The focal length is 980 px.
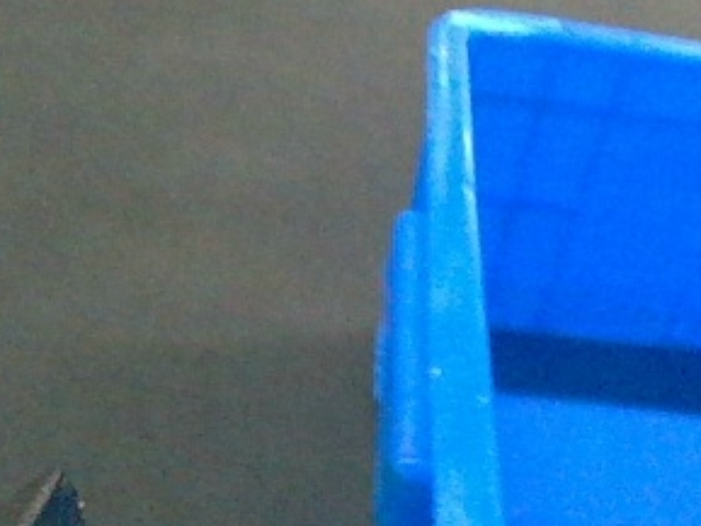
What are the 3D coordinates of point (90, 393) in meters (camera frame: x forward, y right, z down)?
(0.456, -0.118, 0.060)

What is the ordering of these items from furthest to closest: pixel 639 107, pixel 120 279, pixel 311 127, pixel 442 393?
pixel 311 127 > pixel 120 279 > pixel 639 107 > pixel 442 393

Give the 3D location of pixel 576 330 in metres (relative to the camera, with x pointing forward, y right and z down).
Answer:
(0.500, 0.116, 0.035)

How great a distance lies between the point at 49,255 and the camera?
1.746 ft

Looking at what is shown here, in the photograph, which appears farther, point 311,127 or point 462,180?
point 311,127

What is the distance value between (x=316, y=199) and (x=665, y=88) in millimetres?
247

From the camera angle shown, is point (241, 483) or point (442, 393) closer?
point (442, 393)

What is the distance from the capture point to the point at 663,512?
432mm

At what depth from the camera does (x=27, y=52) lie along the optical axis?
70.5 cm

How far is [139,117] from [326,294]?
208 millimetres

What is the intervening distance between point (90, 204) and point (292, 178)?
0.401 ft

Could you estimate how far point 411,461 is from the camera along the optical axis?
230 mm

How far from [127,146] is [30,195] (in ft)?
0.248

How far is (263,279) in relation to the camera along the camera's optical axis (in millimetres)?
534

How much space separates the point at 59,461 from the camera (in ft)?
1.394

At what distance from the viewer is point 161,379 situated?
469 mm

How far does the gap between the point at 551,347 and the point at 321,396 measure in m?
0.121

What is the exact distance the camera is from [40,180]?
1.919 feet

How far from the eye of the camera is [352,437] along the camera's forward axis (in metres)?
0.451

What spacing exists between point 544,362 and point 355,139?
23.8 cm

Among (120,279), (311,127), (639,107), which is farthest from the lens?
(311,127)

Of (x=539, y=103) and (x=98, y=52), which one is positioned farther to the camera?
(x=98, y=52)

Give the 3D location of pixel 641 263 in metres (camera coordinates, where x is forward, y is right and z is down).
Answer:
(0.471, 0.142, 0.000)
